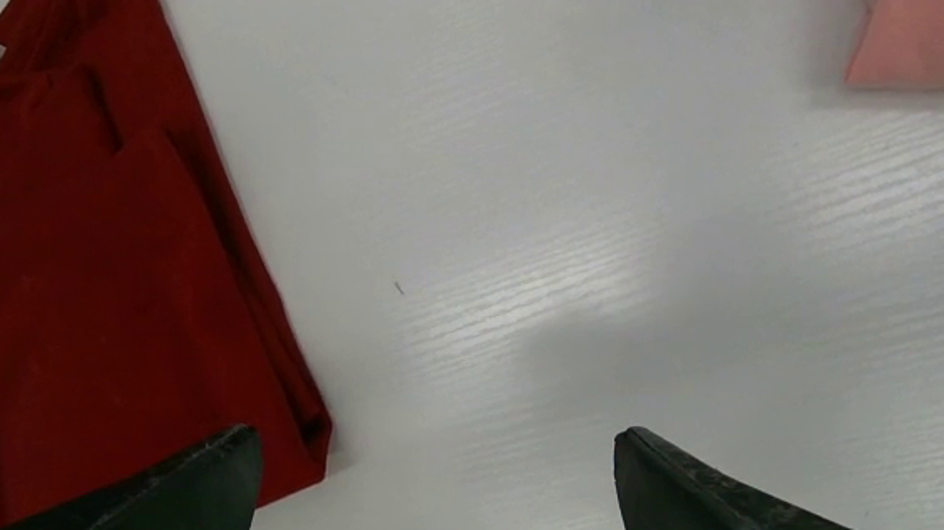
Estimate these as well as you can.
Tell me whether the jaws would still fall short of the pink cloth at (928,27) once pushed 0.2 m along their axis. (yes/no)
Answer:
no
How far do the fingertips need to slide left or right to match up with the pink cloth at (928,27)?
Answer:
0.158 m right
